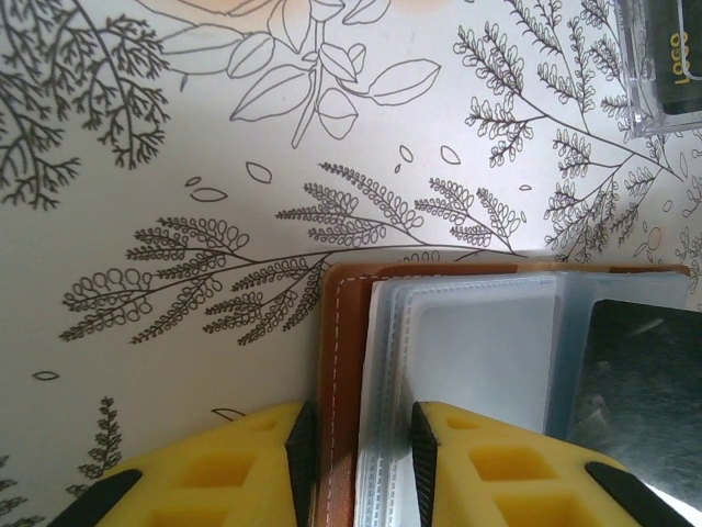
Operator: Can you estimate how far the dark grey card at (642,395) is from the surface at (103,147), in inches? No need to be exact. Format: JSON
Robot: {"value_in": 5}
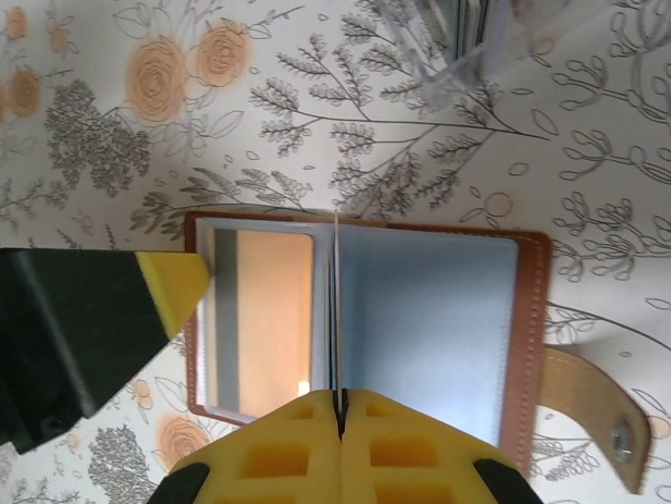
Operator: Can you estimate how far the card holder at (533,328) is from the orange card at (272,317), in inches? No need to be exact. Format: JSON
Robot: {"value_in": 4}
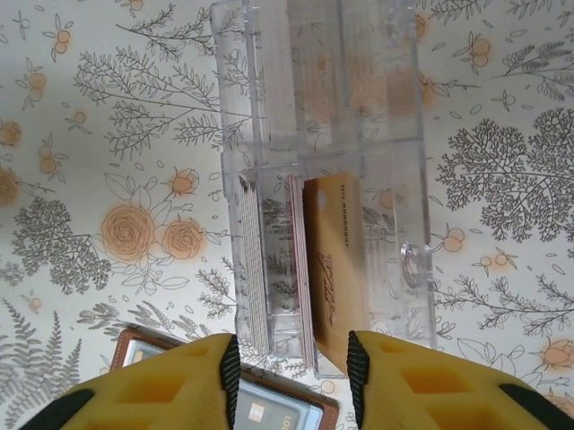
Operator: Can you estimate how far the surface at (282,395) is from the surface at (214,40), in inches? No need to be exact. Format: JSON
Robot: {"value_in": 9}
